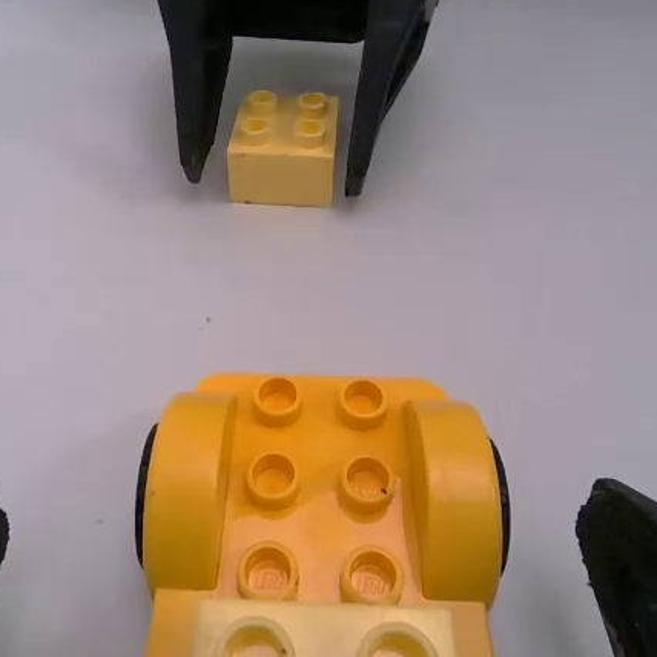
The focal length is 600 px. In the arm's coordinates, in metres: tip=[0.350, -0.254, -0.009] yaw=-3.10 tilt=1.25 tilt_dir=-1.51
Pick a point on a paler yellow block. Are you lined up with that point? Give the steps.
Paler yellow block: pixel (326, 631)
Where the gripper would land if it went straight down: (289, 523)
Gap right in the picture ≈ 0.005 m
Gap up in the picture ≈ -0.021 m
Picture right, in the arm's axes = (cos(yaw), sin(yaw)) = (cos(-3.10), sin(-3.10)) = (-0.999, -0.042)
Picture up, in the arm's axes = (-sin(yaw), cos(yaw)) = (0.042, -0.999)
Move = gap right × picture right + gap up × picture up = 0.005 × (-0.999, -0.042) + (-0.021) × (0.042, -0.999) = (-0.006, 0.021) m
New position = tip + move = (0.350, -0.254) + (-0.006, 0.021) = (0.344, -0.233) m
Length of the move = √((-0.006)² + 0.021²) = 0.022 m
Lined up (within 0.02 m)? 0.022 ≥ 0.02, so no
